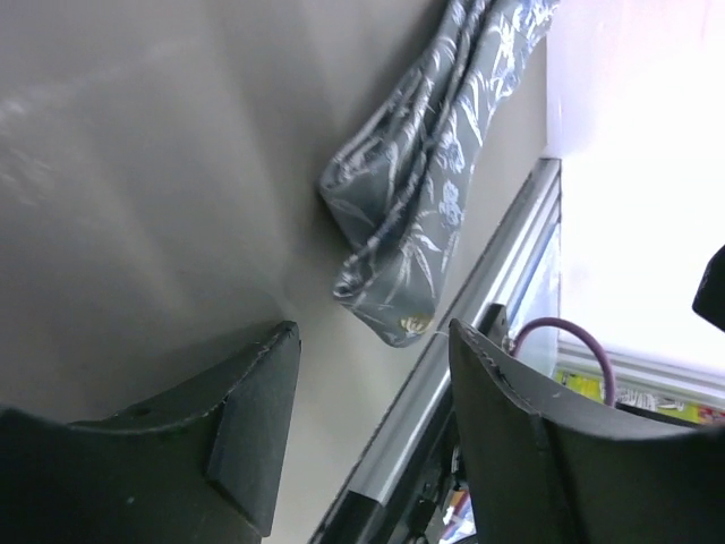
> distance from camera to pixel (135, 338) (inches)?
4.2 inches
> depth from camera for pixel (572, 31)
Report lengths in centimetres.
37.3 centimetres
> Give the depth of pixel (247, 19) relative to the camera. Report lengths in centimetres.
11.9 centimetres
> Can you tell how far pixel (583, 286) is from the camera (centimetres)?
54.0 centimetres
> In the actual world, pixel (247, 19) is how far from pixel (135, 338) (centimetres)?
8.9 centimetres
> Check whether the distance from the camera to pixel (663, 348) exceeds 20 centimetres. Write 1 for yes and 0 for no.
1
